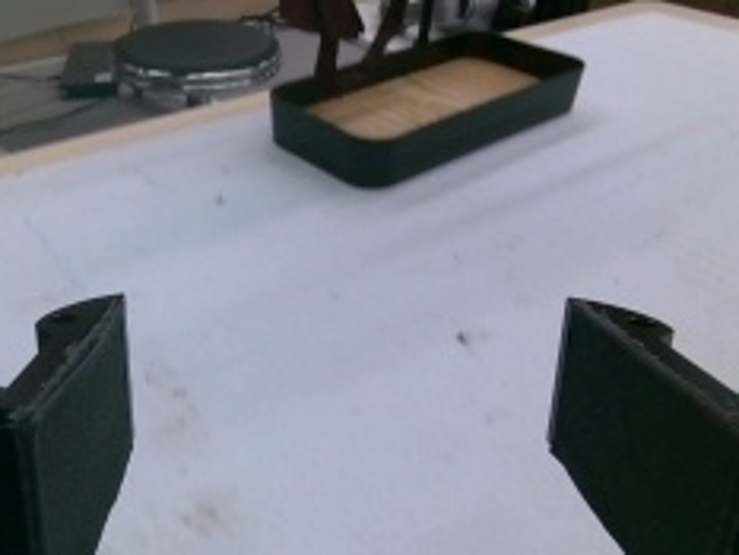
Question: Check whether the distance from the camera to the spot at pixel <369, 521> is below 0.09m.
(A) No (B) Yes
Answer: A

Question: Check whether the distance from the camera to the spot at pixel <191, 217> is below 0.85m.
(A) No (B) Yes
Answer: B

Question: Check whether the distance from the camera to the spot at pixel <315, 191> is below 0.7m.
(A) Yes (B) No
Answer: A

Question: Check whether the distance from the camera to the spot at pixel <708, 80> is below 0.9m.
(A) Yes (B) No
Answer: A

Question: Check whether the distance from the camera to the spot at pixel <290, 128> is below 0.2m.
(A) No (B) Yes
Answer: A

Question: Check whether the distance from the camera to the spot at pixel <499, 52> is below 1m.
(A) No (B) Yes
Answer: B

